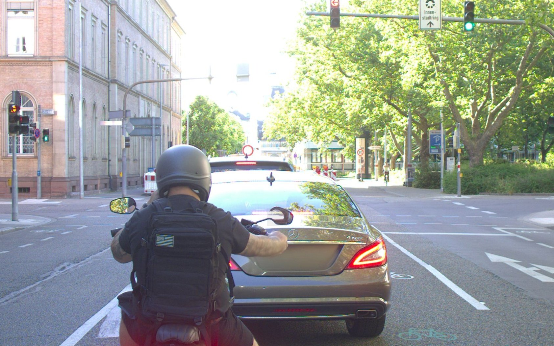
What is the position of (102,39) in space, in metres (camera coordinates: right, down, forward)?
(-8.53, -6.50, 55.28)

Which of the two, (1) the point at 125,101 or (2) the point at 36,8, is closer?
(2) the point at 36,8

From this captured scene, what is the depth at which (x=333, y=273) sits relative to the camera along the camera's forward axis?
28.1 ft

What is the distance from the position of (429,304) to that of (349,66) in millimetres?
64729

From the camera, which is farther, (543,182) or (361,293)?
(543,182)

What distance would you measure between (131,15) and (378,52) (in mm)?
15742

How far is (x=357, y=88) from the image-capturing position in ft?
256

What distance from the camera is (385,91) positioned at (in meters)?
73.4

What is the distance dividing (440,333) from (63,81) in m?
40.0

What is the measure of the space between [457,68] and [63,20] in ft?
69.1

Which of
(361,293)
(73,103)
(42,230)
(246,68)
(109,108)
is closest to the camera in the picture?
(361,293)

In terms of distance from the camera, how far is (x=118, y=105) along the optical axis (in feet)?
199

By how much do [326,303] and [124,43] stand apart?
53.5m

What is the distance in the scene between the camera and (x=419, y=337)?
9.90m

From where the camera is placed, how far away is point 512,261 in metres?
17.8

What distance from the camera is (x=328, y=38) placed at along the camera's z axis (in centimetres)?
7406

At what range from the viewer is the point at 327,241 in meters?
8.69

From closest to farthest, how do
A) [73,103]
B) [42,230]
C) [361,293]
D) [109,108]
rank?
1. [361,293]
2. [42,230]
3. [73,103]
4. [109,108]

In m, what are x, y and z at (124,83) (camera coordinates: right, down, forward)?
(-8.22, -4.80, 60.80)

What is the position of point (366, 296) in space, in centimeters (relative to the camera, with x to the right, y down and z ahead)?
(69, 94, 863)

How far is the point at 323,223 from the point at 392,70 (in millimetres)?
60779

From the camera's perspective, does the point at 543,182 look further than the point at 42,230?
Yes

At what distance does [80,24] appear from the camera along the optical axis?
166 ft
